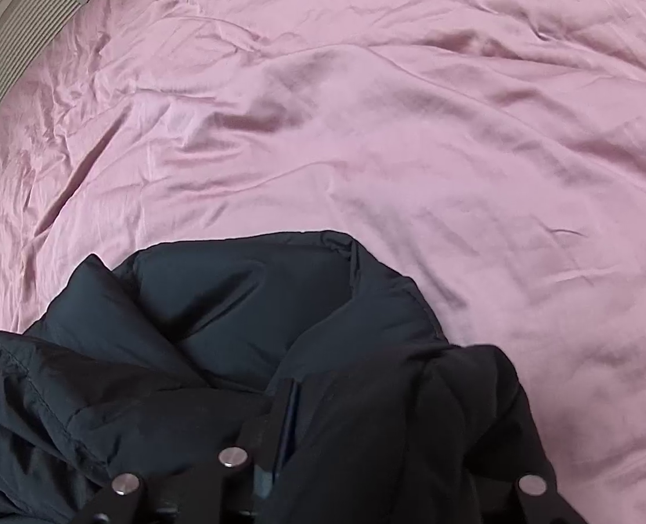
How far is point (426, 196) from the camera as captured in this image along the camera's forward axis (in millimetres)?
176

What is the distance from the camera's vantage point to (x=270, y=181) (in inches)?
8.78

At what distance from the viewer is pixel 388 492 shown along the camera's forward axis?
57mm

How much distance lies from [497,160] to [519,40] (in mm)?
100

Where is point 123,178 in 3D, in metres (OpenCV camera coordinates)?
(-0.190, -0.084, 0.296)

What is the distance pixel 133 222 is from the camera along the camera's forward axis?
269 millimetres

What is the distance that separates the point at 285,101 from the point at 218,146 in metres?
0.060

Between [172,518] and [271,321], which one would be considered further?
[271,321]

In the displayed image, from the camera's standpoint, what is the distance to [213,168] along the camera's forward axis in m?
0.245

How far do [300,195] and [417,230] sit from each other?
7.5cm

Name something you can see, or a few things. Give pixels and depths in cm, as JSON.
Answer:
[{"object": "pink sheet", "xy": [451, 138], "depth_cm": 17.5}]

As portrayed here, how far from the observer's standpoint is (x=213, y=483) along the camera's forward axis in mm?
64

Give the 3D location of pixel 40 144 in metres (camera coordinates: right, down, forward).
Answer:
(-0.477, -0.216, 0.439)

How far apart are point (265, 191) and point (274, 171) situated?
0.015 m

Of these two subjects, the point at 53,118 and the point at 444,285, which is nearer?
the point at 444,285

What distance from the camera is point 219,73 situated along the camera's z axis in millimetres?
260

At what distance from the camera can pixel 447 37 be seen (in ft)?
0.628

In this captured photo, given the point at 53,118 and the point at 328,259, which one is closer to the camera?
the point at 328,259
